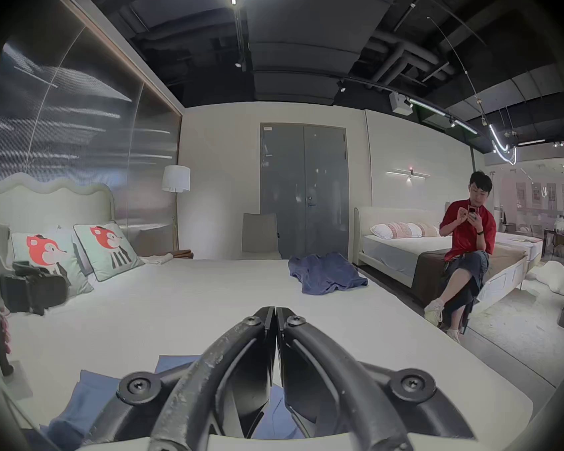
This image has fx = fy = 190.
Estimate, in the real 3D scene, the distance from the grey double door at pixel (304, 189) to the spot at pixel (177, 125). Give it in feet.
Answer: Around 7.9 feet.
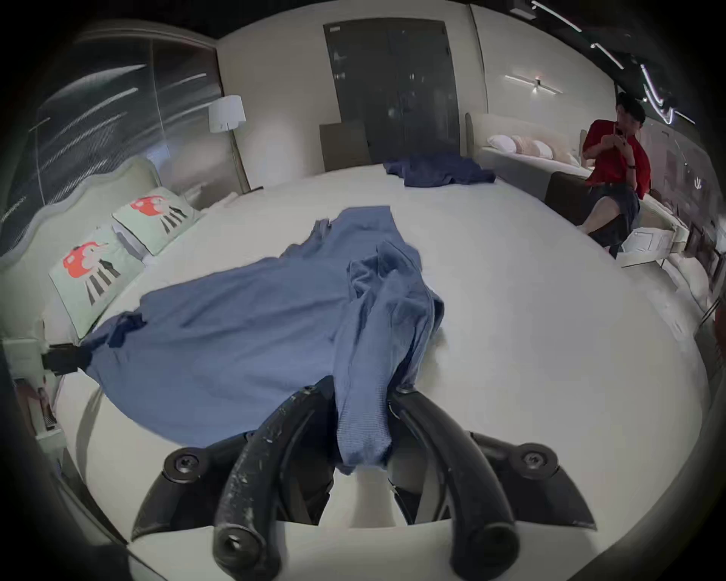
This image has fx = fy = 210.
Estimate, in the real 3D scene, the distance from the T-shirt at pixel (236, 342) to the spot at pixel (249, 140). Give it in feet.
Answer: Around 9.4 feet.
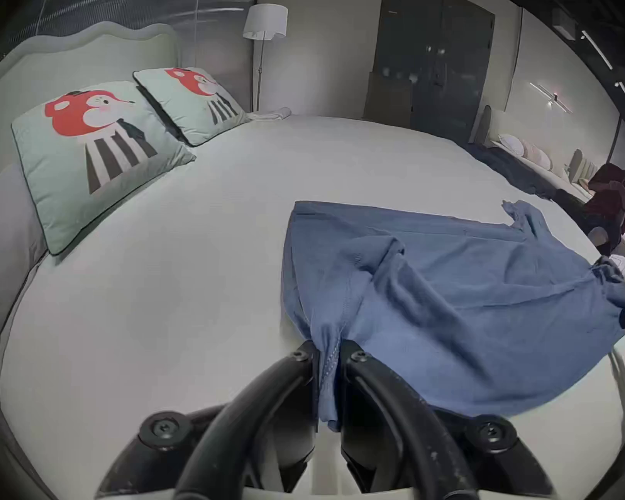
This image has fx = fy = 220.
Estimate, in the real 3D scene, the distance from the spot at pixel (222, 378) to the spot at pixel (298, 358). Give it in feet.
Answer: Around 0.3 feet.
